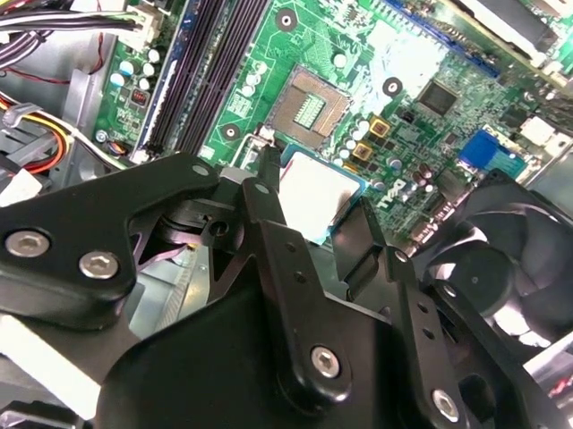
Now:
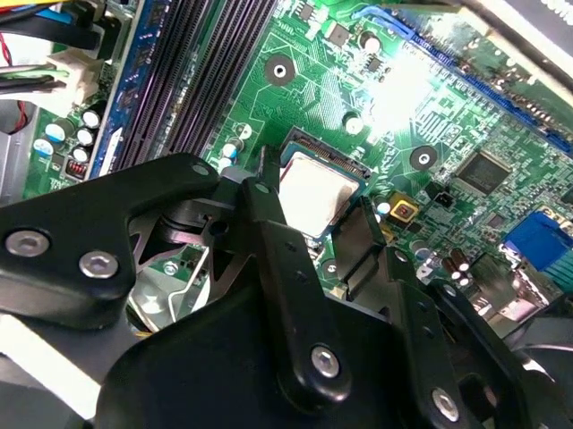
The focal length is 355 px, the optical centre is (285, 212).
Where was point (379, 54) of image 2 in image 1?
[356, 6]
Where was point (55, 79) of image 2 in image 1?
[136, 23]
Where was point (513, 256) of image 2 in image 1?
[467, 170]
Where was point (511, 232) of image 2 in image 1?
[464, 149]
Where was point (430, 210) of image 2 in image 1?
[400, 130]
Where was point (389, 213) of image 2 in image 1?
[369, 130]
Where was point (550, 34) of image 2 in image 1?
out of view
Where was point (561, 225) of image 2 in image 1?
[501, 141]
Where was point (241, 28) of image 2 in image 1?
out of view
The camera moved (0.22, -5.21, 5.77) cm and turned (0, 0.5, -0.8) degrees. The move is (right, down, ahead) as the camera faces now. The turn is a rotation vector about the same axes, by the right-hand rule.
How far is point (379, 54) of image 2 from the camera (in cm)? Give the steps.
Same point in image 1: (356, 6)
Lens distortion: small
Corrected for the turn = (356, 6) rotated by (0, -0.5, 0.8) degrees = (356, 7)
Shift in y = 7 - 54 = -47 px
Pixels from centre = 7 - 212 = -205 px
Depth = (focal length * move down - pixels from centre * move ahead) / shift = (355 * (-5.21) - (-205) * 5.77) / (-47) = (-1849.55 - (-1182.85)) / (-47) = -666.7 / (-47) = 14.2 cm
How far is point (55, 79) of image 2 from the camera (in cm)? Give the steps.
Same point in image 1: (136, 23)
Lens distortion: small
Corrected for the turn = (136, 23) rotated by (0, -0.5, 0.8) degrees = (135, 20)
Shift in x = 135 - 55 = 80 px
Pixels from centre = 135 - 285 = -150 px
Depth = (focal length * move right - pixels from centre * move ahead) / shift = (355 * 0.22 - (-150) * 5.77) / 80 = (78.1 - (-865.5)) / 80 = 943.6 / 80 = 11.8 cm
